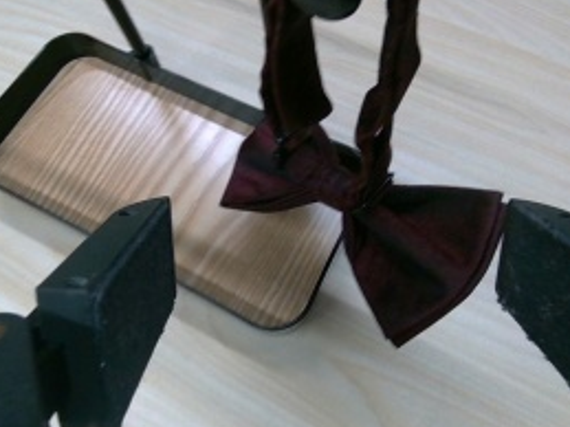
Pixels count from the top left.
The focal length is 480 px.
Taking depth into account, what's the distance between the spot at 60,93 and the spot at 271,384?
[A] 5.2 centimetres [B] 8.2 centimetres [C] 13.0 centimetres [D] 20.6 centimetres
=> D
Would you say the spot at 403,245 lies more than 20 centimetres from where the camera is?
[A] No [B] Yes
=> A
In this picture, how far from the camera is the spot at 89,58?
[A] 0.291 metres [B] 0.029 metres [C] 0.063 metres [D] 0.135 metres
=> A
